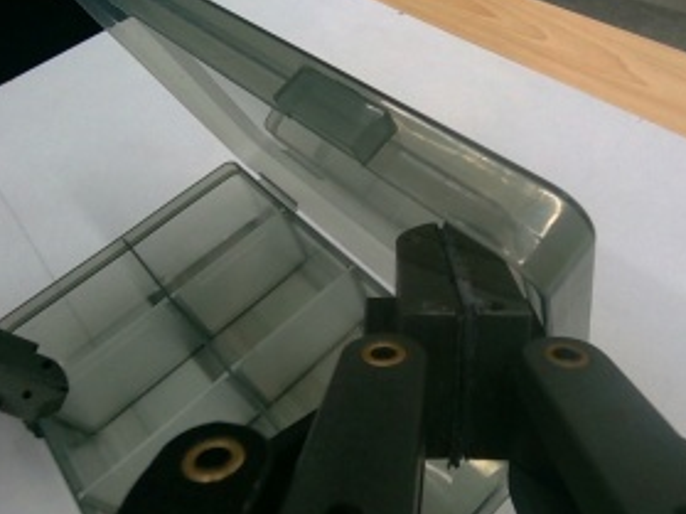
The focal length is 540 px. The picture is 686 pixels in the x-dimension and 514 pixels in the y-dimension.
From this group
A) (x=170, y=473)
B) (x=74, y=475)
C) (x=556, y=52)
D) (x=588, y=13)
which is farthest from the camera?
(x=588, y=13)

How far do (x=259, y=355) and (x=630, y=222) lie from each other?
189mm

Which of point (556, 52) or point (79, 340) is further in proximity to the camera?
point (556, 52)

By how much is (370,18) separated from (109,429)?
0.328 m

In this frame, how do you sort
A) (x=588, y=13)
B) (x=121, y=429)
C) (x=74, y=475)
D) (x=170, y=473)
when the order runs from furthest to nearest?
(x=588, y=13)
(x=121, y=429)
(x=74, y=475)
(x=170, y=473)

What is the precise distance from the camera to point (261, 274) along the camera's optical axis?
0.262 meters

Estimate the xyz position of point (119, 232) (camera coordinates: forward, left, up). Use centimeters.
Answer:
(32.3, 12.9, 1.5)

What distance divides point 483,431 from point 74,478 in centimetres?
17.3

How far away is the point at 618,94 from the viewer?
33.5cm

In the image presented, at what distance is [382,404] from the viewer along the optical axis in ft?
0.204

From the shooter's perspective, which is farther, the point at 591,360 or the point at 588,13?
the point at 588,13

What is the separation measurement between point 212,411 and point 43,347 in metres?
0.101

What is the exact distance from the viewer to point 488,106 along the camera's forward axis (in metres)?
0.323

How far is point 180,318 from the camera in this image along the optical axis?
0.797ft

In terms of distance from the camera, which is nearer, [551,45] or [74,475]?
[74,475]

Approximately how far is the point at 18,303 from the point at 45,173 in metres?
0.103

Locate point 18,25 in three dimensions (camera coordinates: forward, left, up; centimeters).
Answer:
(65.0, 37.6, 27.0)

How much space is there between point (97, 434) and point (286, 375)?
0.091m

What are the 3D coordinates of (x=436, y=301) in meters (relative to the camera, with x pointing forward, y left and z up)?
(0.081, -0.014, -0.007)

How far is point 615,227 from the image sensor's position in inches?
10.06

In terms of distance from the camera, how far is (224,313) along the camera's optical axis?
26.1 cm

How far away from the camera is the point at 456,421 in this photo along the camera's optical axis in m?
0.079

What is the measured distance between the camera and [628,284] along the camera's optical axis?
237 mm
